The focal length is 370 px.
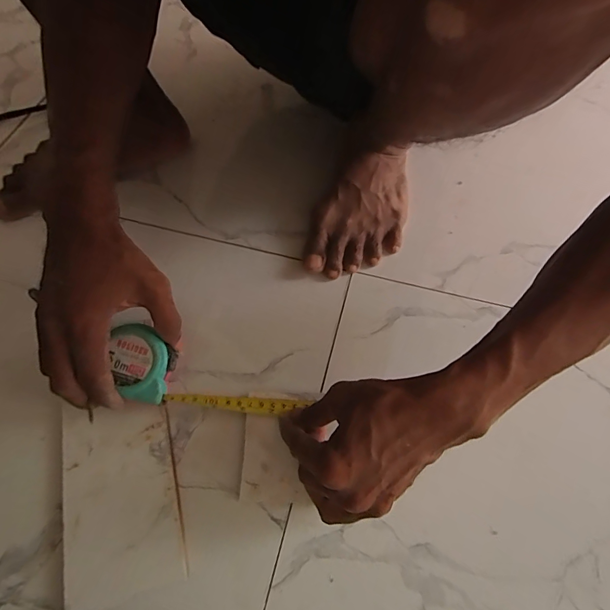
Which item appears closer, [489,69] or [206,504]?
[489,69]

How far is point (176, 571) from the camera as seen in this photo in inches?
11.30

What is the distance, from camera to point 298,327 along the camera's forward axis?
0.387m

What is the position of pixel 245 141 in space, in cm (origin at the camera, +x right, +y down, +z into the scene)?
(-10.8, -29.5, 67.0)

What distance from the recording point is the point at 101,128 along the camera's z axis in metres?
0.288

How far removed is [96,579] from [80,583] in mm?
11

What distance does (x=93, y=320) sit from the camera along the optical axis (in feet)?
0.886

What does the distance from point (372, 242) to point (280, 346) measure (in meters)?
0.153

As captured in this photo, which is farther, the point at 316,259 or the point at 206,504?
the point at 316,259

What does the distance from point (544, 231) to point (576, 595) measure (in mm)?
347

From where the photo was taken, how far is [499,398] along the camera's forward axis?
240 millimetres

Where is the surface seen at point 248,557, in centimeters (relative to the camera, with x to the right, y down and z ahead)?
(-4.5, 20.0, 29.5)

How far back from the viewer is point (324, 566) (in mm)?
293

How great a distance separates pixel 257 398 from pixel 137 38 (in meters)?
0.315

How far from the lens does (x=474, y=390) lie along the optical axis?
0.238 metres

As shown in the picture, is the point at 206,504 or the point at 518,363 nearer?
the point at 518,363

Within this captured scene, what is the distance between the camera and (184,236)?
429 millimetres

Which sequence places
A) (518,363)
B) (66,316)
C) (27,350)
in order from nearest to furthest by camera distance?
(518,363) < (66,316) < (27,350)

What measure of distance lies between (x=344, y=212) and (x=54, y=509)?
386mm

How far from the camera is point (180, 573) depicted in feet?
0.941

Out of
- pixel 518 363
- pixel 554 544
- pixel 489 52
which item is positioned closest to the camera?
pixel 489 52

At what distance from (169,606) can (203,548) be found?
0.042 meters

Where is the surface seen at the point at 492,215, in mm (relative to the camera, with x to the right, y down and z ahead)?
(229, -110, 453)
